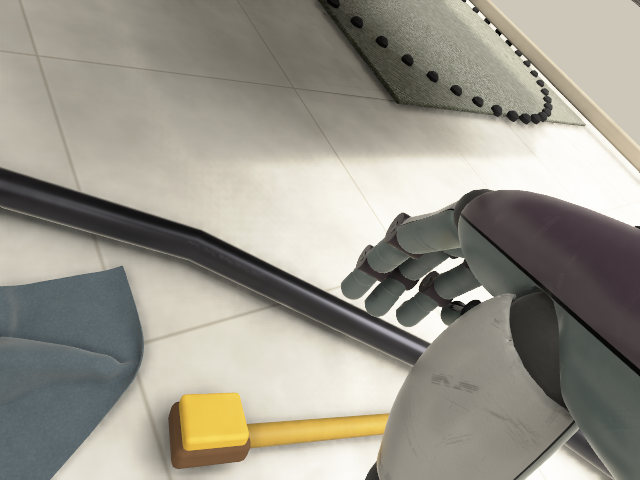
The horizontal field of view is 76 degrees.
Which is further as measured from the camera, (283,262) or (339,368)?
(283,262)

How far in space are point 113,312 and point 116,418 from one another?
93 mm

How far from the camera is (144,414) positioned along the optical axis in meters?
0.340

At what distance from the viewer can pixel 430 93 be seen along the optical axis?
1050 mm

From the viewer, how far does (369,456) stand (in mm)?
413

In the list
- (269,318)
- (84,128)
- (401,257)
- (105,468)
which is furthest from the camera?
(84,128)

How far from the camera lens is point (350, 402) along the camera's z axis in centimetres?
43.8

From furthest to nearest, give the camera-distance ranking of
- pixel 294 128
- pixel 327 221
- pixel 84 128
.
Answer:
pixel 294 128, pixel 327 221, pixel 84 128

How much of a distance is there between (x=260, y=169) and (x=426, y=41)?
3.238ft

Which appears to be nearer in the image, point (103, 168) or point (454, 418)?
point (454, 418)

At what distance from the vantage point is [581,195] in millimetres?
1204

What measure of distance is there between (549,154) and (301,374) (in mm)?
1203

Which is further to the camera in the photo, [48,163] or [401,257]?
[48,163]

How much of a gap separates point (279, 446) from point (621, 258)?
1.213 ft

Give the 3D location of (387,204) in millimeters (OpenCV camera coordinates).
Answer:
(114, -60, 692)

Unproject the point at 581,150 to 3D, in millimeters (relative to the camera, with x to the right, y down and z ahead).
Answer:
(955, -327, 1501)

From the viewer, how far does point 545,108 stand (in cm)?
148.4

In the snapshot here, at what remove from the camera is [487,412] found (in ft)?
0.248

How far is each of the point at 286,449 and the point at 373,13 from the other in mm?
1214

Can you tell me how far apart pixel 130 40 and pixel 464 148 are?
73.9 cm

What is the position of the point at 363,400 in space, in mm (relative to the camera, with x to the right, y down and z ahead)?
(47, 175, 447)

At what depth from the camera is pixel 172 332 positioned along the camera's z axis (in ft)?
1.282

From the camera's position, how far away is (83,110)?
497 mm
